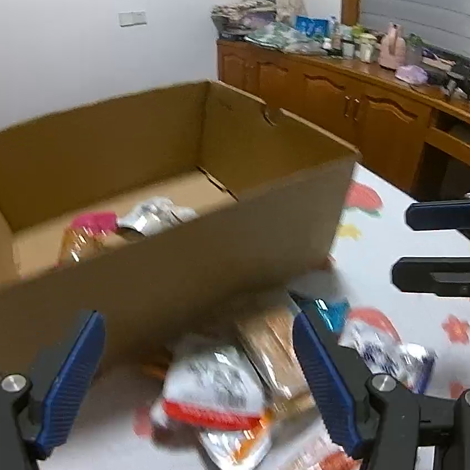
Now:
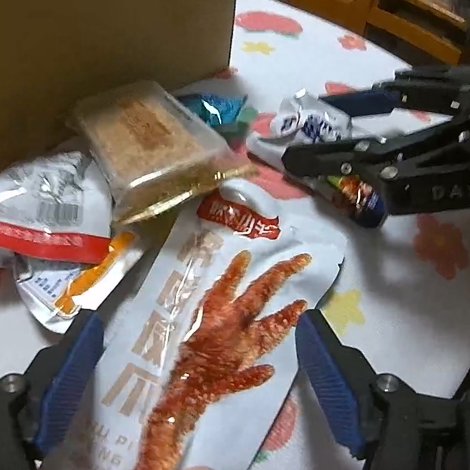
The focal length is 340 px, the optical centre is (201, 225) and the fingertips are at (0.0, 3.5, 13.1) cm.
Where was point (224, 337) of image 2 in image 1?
out of view
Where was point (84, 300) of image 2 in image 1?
[255, 459]
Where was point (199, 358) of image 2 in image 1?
out of view
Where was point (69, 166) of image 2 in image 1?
[231, 362]
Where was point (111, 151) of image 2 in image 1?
[268, 362]
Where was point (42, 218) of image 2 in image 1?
[220, 404]
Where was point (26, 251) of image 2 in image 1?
[210, 425]
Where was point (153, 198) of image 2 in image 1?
[296, 399]
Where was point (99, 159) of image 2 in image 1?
[255, 361]
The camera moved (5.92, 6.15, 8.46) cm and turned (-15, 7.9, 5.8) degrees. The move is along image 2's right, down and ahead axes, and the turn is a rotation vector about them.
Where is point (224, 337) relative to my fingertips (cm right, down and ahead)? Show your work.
Match in image 1: out of view, so can't triangulate
Depth: about 12.2 cm
Right of the camera: about 0.9 cm
Down from the camera: about 4.2 cm
From the fingertips = (right, down, depth) - fingertips = (0.9, 4.2, 12.2) - (0.0, 3.5, 13.1) = (0.9, 0.7, -0.9) cm
Between the fingers? yes
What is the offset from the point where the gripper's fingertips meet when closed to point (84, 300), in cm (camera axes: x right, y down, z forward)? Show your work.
Match in image 1: (255, 459)
Lens distortion: too large to triangulate
Depth: about 12.2 cm
Right of the camera: about -4.4 cm
Down from the camera: about 2.9 cm
From the fingertips = (right, down, depth) - fingertips = (-4.4, 2.9, 12.2) - (0.0, 3.5, 13.1) = (-4.4, -0.6, -0.9) cm
Between the fingers? maybe
